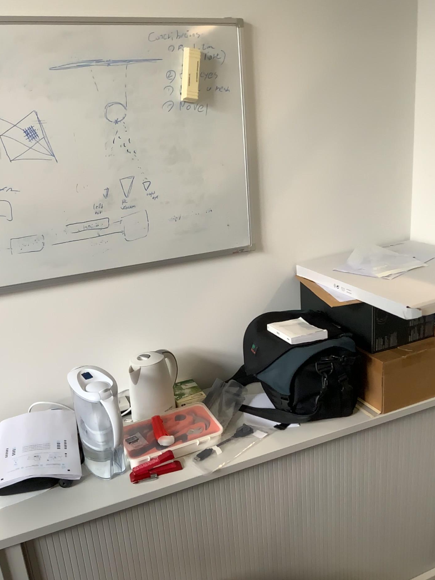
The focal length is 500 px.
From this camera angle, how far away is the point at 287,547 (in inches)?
59.4

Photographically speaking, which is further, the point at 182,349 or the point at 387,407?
the point at 182,349

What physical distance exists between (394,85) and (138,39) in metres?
0.94

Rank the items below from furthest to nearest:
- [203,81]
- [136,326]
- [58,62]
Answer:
[136,326]
[203,81]
[58,62]

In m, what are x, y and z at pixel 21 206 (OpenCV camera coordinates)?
(-0.54, -0.23, 1.35)

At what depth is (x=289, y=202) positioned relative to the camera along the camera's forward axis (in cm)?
171

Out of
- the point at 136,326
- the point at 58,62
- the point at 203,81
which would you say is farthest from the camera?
the point at 136,326

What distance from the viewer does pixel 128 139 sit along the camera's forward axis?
1427 millimetres

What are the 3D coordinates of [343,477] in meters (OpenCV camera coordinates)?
(0.39, 0.58, 1.53)

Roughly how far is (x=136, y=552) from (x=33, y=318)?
0.70 meters

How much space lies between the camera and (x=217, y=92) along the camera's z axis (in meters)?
1.50

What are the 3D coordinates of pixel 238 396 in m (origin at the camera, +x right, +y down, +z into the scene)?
(0.07, 0.35, 1.65)

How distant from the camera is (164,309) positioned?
1.62 m

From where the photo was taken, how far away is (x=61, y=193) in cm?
139

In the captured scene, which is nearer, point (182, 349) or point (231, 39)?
point (231, 39)

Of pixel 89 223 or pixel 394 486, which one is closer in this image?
pixel 89 223

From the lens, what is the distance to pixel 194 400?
1.58m

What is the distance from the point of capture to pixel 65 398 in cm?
155

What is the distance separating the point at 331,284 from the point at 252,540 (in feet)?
2.63

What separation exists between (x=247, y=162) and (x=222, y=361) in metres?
0.69

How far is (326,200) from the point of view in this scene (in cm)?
177

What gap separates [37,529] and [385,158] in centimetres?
161

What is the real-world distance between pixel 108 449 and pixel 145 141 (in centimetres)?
86
